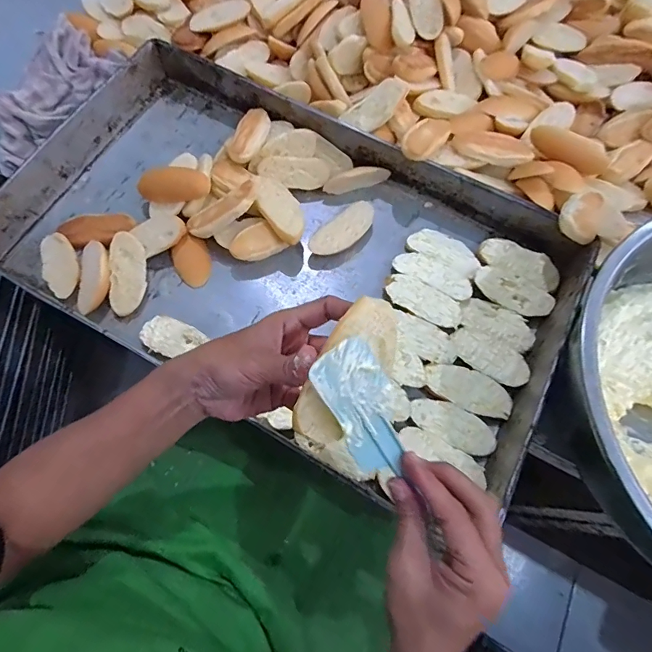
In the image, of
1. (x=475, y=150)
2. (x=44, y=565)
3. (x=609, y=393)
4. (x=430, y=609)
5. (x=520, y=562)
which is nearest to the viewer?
(x=430, y=609)

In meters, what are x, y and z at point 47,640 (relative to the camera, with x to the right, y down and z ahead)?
(-0.150, 0.168, 0.225)

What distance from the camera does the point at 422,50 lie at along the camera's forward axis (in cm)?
58.4

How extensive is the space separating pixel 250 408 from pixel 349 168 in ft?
1.183

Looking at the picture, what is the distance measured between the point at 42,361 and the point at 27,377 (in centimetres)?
5.2

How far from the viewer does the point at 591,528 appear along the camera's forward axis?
25.97 inches

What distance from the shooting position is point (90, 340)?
885 mm

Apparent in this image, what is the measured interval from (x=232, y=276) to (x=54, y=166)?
0.265 meters

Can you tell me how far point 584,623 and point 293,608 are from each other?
0.884m

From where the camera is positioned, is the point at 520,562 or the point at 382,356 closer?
the point at 382,356

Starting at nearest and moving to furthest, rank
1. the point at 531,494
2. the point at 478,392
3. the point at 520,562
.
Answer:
the point at 478,392 → the point at 531,494 → the point at 520,562

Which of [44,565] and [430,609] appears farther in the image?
[44,565]

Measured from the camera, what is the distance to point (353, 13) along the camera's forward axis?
1.865 feet

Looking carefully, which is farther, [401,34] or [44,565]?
[401,34]

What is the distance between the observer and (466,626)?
24.8 cm

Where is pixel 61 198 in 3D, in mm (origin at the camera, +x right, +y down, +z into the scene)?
(-343, -167, 519)

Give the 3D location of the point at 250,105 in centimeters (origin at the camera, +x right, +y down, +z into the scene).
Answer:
(-10.0, -29.1, 53.5)

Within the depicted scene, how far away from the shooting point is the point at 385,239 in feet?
1.742

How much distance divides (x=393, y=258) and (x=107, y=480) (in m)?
0.373

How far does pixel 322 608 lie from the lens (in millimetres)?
428

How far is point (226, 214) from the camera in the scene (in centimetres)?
46.8

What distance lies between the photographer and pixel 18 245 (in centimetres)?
49.8

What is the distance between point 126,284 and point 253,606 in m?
0.348
